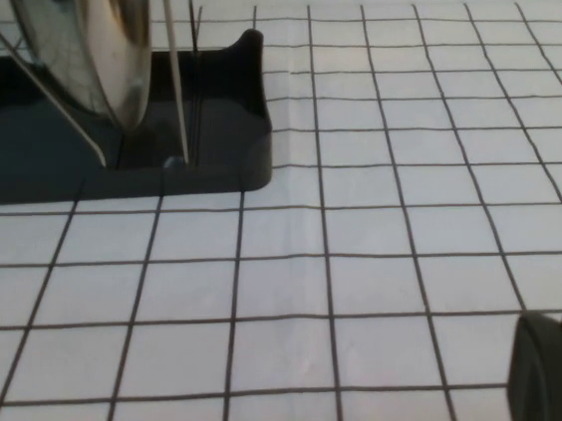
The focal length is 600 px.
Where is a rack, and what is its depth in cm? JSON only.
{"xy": [230, 133], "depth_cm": 41.4}
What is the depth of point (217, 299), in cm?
30.8
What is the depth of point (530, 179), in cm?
38.2
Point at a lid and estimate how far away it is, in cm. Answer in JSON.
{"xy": [101, 24], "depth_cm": 29.6}
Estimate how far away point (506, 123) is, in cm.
42.7
